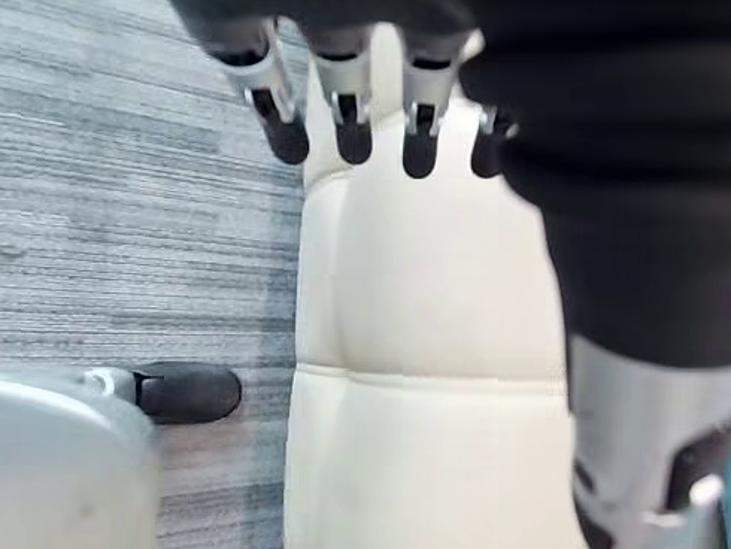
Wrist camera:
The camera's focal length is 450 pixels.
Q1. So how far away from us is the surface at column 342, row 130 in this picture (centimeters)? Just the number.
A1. 15.3

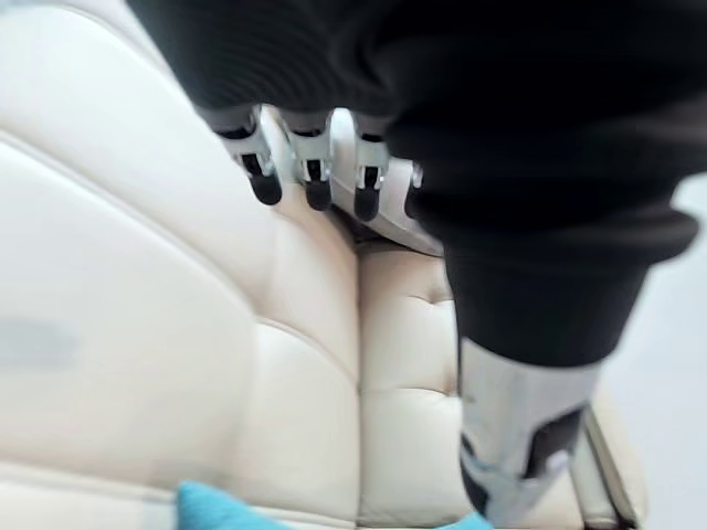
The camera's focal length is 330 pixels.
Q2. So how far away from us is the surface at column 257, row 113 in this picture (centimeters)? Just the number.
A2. 9.6

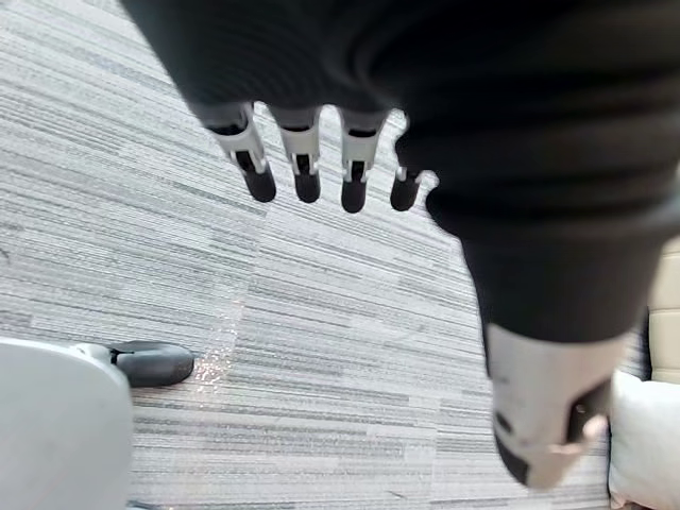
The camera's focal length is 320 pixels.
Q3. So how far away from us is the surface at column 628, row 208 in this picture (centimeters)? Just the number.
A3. 8.7

